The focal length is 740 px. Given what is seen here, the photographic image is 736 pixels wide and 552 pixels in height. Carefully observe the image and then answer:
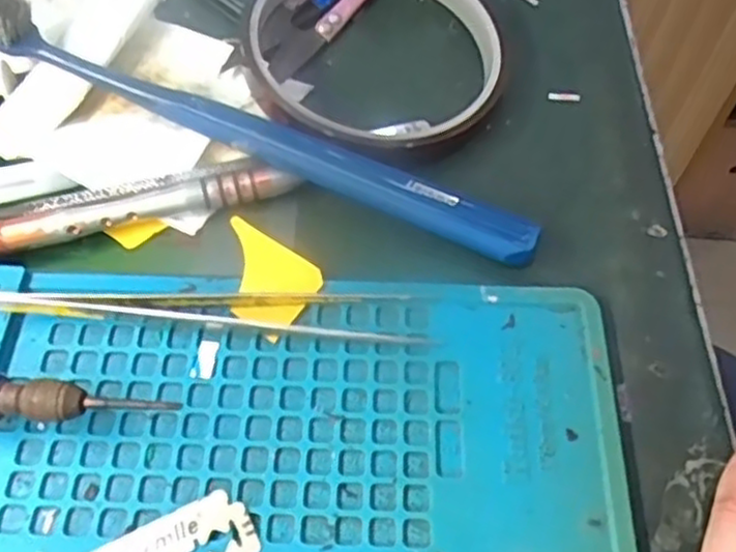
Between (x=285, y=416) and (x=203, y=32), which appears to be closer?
(x=285, y=416)

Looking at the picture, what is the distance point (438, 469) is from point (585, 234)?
85 millimetres

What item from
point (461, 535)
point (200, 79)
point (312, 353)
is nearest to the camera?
point (461, 535)

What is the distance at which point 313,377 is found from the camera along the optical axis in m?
0.196

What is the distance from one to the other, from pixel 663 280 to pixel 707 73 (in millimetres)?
808

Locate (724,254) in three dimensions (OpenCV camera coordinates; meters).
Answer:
(0.540, -0.033, 1.114)

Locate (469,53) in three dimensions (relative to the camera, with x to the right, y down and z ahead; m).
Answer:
(0.036, -0.079, 0.258)

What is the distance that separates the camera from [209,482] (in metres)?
0.183

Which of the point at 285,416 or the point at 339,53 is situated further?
the point at 339,53

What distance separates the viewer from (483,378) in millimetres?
195

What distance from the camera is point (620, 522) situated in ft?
0.577

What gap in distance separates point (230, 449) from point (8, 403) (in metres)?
0.054

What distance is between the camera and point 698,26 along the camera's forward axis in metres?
1.221

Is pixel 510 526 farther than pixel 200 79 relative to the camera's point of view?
No

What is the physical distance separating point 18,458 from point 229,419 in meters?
0.052

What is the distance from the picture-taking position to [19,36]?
0.224 m

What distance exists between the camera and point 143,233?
21.9 centimetres

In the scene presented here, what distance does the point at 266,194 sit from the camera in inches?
8.69

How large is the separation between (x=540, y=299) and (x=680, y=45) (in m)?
1.261

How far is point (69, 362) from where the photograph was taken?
0.649 feet

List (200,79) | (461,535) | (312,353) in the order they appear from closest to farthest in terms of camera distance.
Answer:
(461,535)
(312,353)
(200,79)

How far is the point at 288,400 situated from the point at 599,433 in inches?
3.13

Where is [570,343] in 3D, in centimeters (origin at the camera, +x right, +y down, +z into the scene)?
(5.5, 1.8, 19.9)
